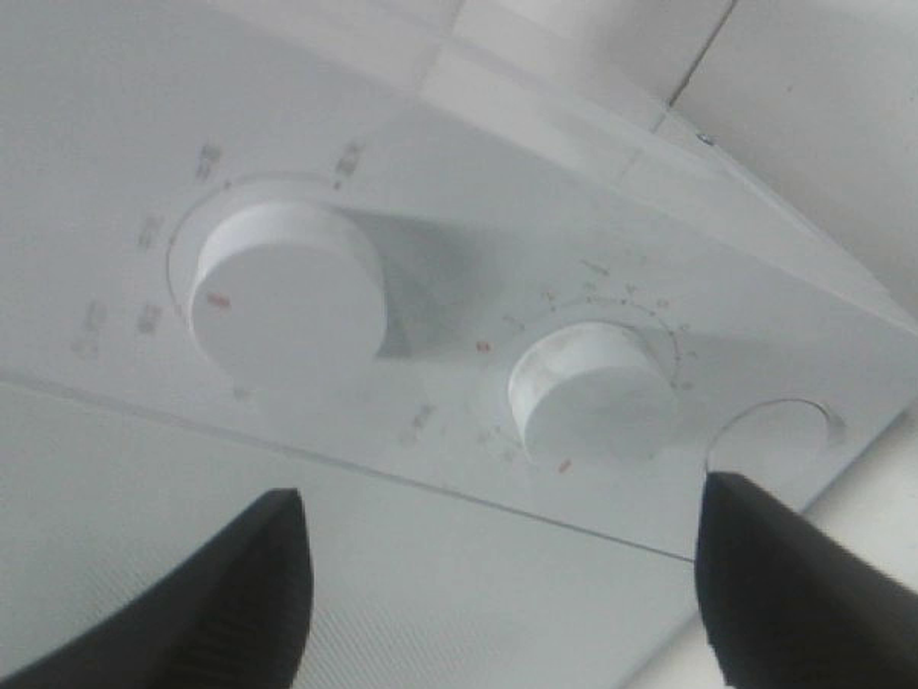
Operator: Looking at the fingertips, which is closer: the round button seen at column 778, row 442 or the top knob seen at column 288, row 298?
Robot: Should be the top knob.
